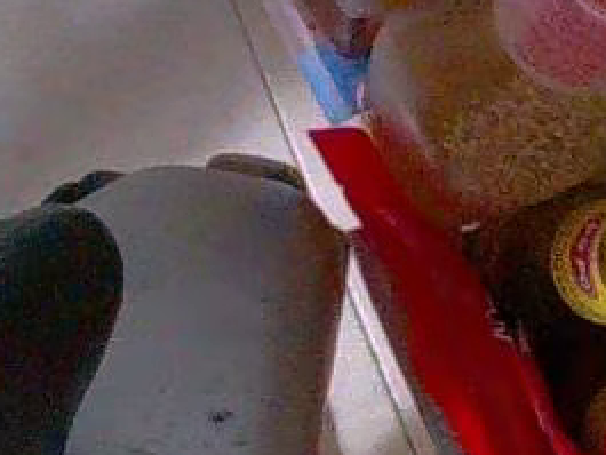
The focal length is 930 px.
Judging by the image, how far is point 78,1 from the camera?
0.609m

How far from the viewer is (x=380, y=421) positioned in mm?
583

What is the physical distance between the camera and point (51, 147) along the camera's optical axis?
1.977 ft

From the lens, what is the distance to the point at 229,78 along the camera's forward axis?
1.979 feet

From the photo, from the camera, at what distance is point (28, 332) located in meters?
0.080

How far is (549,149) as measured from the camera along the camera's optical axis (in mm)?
235

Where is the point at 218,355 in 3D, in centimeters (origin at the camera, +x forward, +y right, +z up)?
(14.1, -1.3, -1.9)

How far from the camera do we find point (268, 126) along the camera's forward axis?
59.9 cm

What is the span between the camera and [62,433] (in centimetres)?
9.1

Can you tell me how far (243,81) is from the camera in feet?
1.978

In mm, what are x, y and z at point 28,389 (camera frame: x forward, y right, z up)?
(80, -23, -14)

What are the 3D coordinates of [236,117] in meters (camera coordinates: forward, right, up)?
(0.600, -0.043, 0.072)
